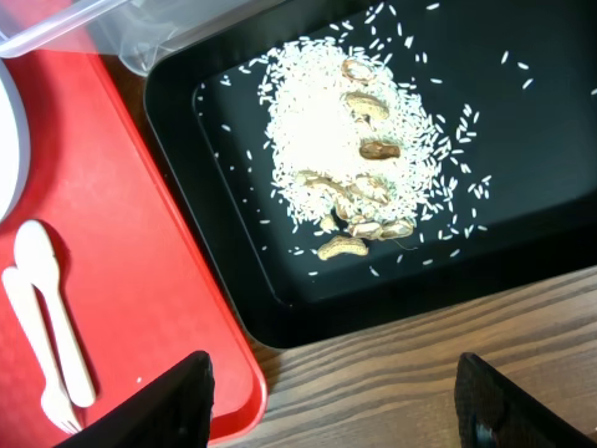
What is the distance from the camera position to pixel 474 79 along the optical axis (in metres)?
0.226

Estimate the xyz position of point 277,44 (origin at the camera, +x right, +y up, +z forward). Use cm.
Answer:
(-1.2, 10.8, 24.3)

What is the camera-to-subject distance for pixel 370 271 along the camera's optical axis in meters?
0.271

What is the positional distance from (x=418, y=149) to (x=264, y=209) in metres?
0.107

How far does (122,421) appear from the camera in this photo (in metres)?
0.064

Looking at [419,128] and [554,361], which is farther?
[554,361]

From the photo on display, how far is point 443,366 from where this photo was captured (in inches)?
11.12

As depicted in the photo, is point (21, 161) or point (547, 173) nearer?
point (547, 173)

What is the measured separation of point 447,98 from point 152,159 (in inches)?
7.46

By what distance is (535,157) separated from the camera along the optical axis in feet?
0.755

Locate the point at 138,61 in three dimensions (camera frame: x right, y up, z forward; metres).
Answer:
(-0.097, 0.100, 0.256)

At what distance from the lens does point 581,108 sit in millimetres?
218

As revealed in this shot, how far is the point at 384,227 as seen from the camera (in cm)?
25.9

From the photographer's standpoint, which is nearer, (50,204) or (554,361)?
(554,361)

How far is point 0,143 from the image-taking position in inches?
11.64

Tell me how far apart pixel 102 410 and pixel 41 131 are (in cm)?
23.0

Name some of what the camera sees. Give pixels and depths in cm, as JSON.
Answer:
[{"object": "black tray", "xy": [587, 149], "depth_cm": 22.3}, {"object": "red tray", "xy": [151, 249], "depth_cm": 30.1}]

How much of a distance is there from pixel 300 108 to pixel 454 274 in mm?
144
